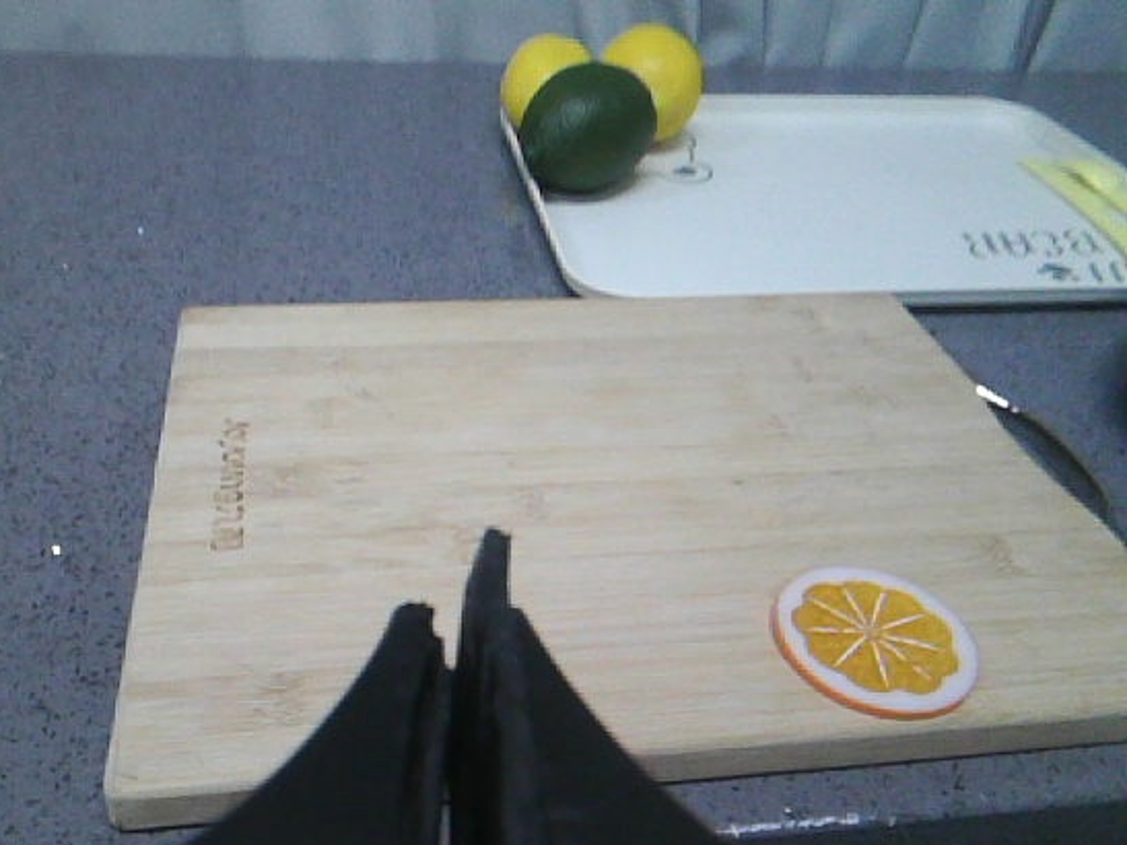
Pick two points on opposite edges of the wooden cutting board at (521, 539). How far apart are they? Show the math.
Real span ≈ 32.3 cm
Opposite edges: (141, 570), (1066, 496)
Span in pixels = √((1066 − 141)² + (570 − 496)²) = 928 px
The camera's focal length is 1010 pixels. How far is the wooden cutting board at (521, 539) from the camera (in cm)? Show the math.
Depth = focal length × real span / span in pixels = 1010 × 32.3 / 928 = 35.2 cm
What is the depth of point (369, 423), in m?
0.380
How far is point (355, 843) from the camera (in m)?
0.069
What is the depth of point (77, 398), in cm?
41.2
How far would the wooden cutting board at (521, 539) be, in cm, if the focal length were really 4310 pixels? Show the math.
Depth = focal length × real span / span in pixels = 4310 × 32.3 / 928 = 150.0 cm
